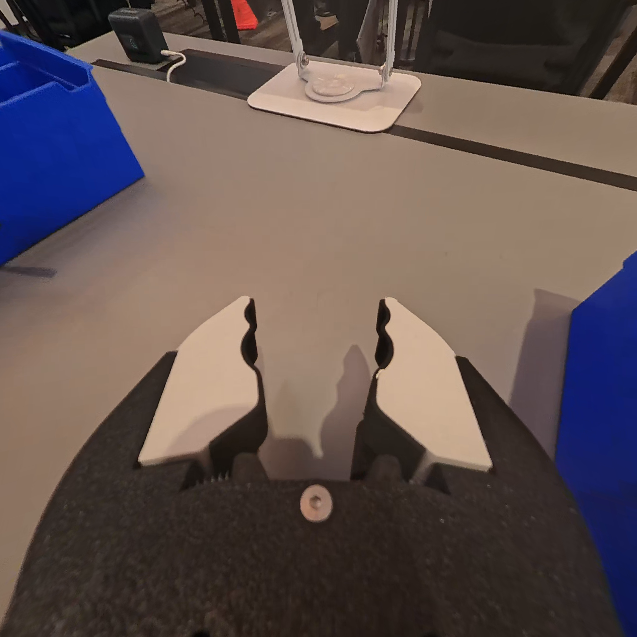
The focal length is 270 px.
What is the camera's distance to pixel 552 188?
10.79 inches

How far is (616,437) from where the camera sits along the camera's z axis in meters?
0.121

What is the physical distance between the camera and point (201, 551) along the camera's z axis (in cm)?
4.3

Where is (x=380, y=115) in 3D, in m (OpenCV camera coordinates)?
(0.082, -0.270, 0.356)

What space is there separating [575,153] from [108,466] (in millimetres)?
462

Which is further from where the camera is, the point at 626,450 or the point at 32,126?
the point at 32,126

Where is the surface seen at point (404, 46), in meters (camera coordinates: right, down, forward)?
(0.693, -2.198, 2.161)

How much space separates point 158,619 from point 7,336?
31.0 centimetres

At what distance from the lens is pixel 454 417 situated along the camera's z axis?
70mm

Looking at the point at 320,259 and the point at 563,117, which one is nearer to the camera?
the point at 320,259

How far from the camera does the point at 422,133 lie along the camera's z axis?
1.103ft

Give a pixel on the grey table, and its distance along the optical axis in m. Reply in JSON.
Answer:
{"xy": [310, 224], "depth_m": 0.271}

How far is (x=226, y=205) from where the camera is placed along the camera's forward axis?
0.963 ft

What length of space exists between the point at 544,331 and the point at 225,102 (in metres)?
0.508

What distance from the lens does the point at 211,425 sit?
0.066 metres

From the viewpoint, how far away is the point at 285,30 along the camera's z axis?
2675mm

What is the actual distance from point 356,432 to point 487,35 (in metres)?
1.201

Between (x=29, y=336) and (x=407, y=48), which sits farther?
(x=407, y=48)
